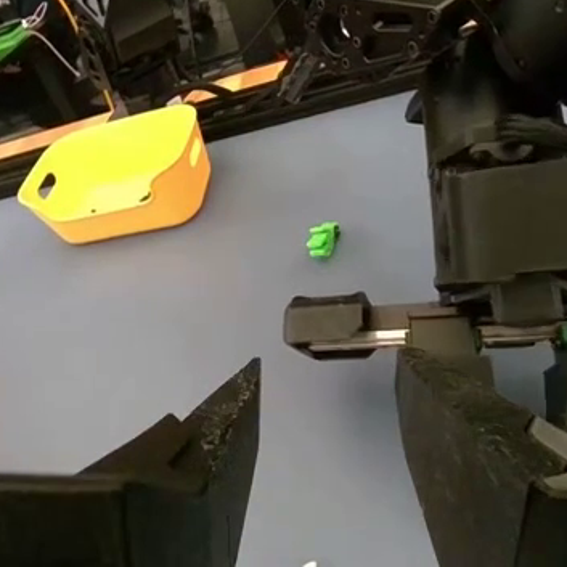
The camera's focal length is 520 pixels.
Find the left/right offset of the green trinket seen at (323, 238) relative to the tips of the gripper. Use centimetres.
right by 2.5 centimetres
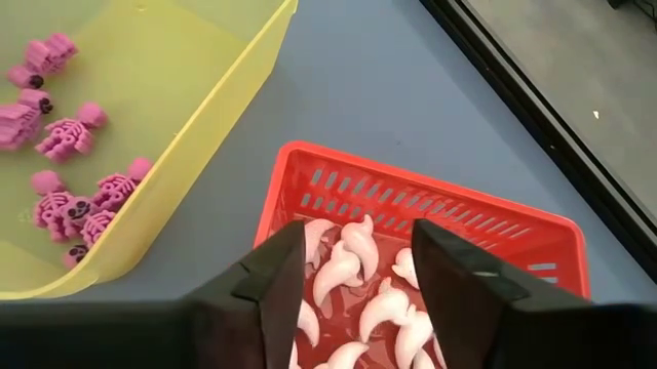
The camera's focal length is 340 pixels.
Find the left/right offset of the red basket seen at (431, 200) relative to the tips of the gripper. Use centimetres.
right by 4.0 centimetres
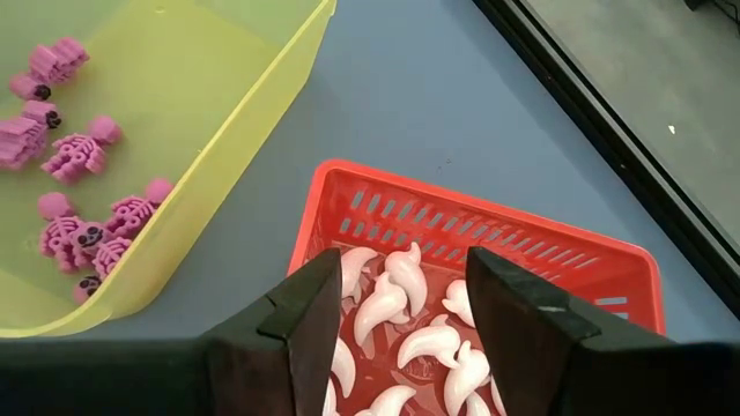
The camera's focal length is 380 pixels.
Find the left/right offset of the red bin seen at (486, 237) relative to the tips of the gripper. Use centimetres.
right by 4.2 centimetres
